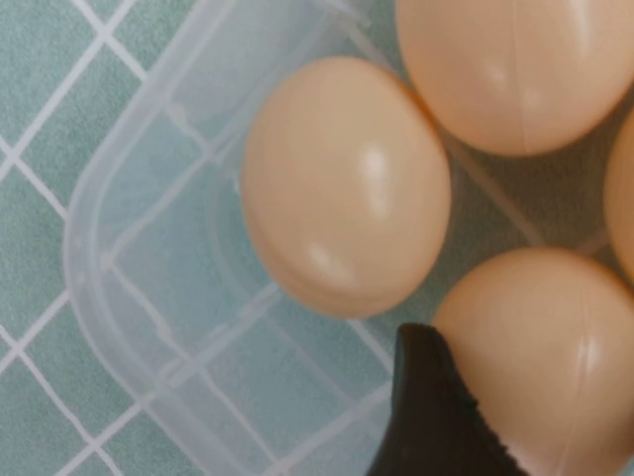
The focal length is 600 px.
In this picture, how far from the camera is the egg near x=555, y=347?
10.1 centimetres
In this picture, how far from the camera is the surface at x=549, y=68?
9.2 centimetres
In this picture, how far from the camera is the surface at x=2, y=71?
17.6 centimetres
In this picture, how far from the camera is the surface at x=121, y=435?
19.0 centimetres
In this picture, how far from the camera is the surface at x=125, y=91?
16.4 centimetres
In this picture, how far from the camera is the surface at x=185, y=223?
16.7 centimetres
